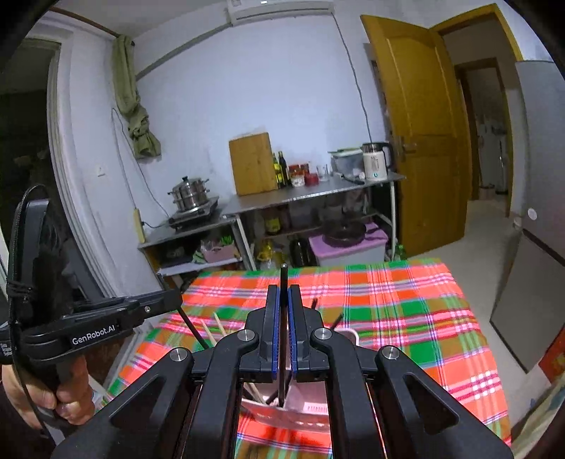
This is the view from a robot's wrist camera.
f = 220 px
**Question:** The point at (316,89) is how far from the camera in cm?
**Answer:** 139

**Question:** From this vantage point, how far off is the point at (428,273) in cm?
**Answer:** 45

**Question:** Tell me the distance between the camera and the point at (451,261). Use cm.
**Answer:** 138

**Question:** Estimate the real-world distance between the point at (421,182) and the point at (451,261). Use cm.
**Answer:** 70

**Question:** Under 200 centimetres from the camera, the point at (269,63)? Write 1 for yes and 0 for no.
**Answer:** 1

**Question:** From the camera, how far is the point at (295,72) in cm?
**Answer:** 133

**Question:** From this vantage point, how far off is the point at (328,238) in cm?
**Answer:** 150

